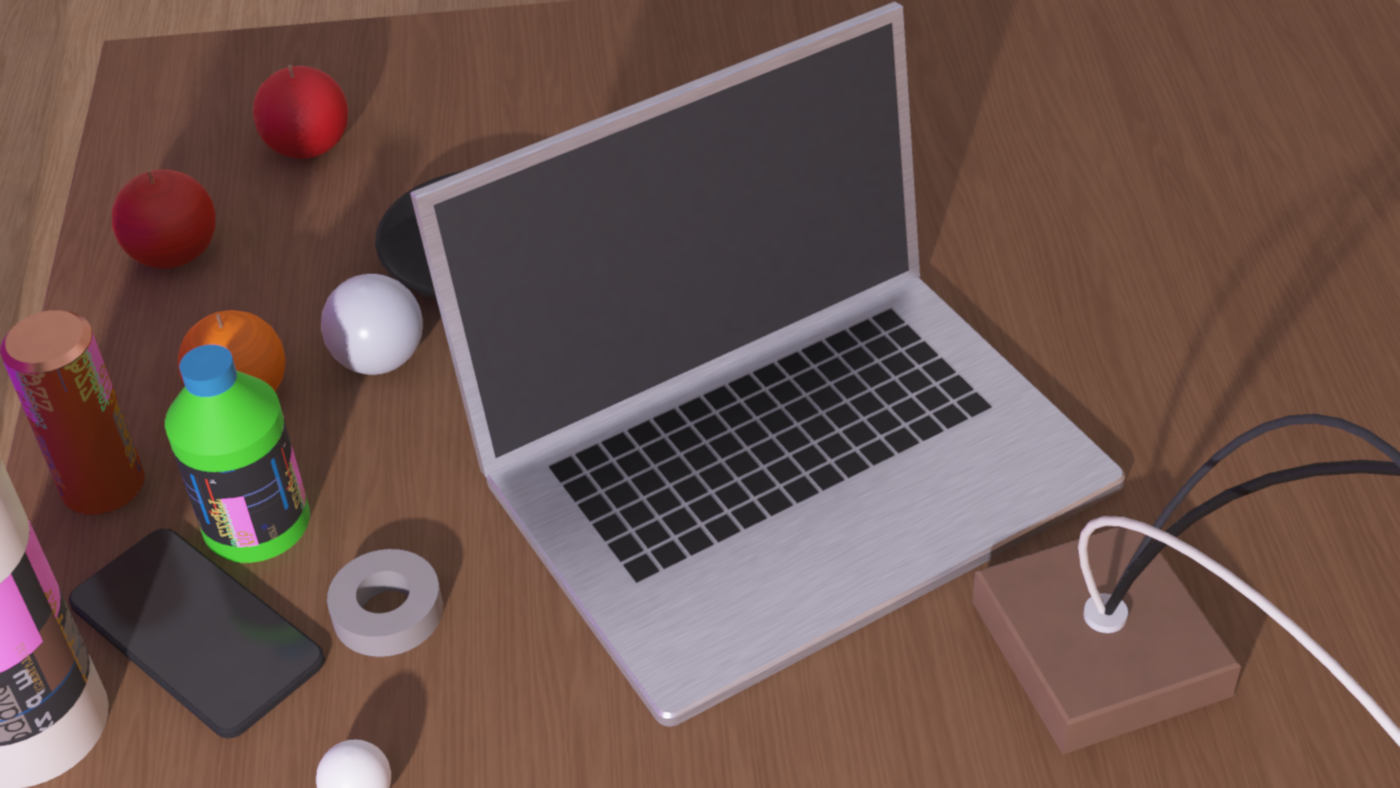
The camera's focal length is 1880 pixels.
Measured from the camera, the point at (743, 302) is 48 inches away.
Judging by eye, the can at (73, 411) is 44 inches from the camera.
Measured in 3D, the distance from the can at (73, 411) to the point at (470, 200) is 11 inches.
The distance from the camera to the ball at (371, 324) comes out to 48 inches.
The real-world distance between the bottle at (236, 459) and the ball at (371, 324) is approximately 6 inches.
